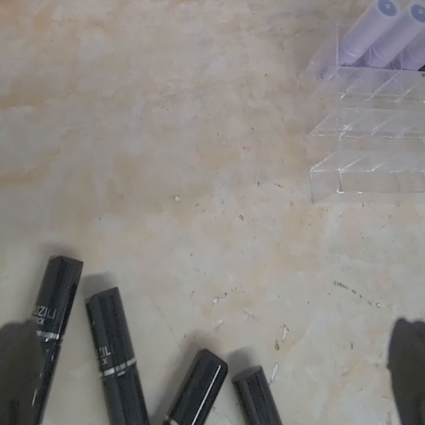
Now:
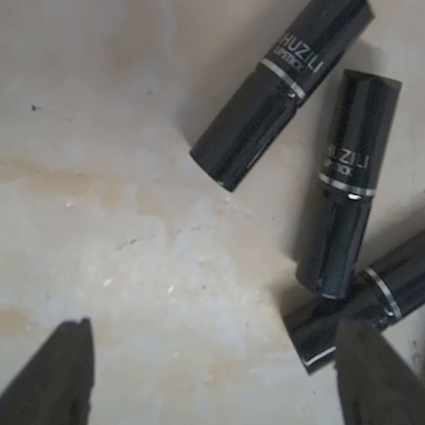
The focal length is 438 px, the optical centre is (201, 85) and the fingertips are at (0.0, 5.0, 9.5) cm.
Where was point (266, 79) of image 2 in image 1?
[32, 339]
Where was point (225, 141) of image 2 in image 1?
[33, 395]
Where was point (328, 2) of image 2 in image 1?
[49, 274]
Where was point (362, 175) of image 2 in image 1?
[118, 356]
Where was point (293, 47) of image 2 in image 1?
[40, 313]
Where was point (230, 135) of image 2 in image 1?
[35, 390]
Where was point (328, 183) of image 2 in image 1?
[103, 375]
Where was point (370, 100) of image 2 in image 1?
[103, 309]
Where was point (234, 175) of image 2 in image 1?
[37, 411]
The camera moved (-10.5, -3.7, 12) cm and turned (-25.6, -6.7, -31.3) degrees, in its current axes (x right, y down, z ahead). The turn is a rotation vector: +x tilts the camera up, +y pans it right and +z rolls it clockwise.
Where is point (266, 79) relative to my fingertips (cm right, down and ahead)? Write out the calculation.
Same point in image 1: (32, 339)
Lens distortion: small
With the camera's turn undone = (32, 339) rotated by (25.6, 6.7, 31.3) degrees = (56, 31)
Parallax in x = 56 - 266 = -210 px
Pixels from centre = 56 - 201 = -145 px
Depth = (focal length * move right - pixels from centre * move ahead) / parallax = (438 * (-10.5) - (-145) * 12) / (-210) = (-4599 - (-1740)) / (-210) = -2859 / (-210) = 13.6 cm
Right of the camera = (x - centre x) * depth / focal length = (266 - 201) * 13.6 / 438 = 2.0 cm
Down from the camera = (y - centre y) * depth / focal length = (79 - 85) * 13.6 / 438 = -0.2 cm
Offset = (right, down, depth) - fingertips = (2.0, -0.2, 13.6) - (0.0, 5.0, 9.5) = (2.0, -5.2, 4.1) cm
Would closing now pinch that exact spot? no
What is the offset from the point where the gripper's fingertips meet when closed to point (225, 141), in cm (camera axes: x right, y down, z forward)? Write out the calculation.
Same point in image 1: (33, 395)
Lens distortion: small
With the camera's turn undone = (33, 395) rotated by (25.6, 6.7, 31.3) degrees = (42, 70)
Parallax in x = 42 - 225 = -183 px
Pixels from centre = 42 - 201 = -159 px
Depth = (focal length * move right - pixels from centre * move ahead) / parallax = (438 * (-10.5) - (-159) * 12) / (-183) = (-4599 - (-1908)) / (-183) = -2691 / (-183) = 14.7 cm
Right of the camera = (x - centre x) * depth / focal length = (225 - 201) * 14.7 / 438 = 0.8 cm
Down from the camera = (y - centre y) * depth / focal length = (141 - 85) * 14.7 / 438 = 1.9 cm
Offset = (right, down, depth) - fingertips = (0.8, 1.9, 14.7) - (0.0, 5.0, 9.5) = (0.8, -3.1, 5.2) cm
Would closing now pinch that exact spot? no
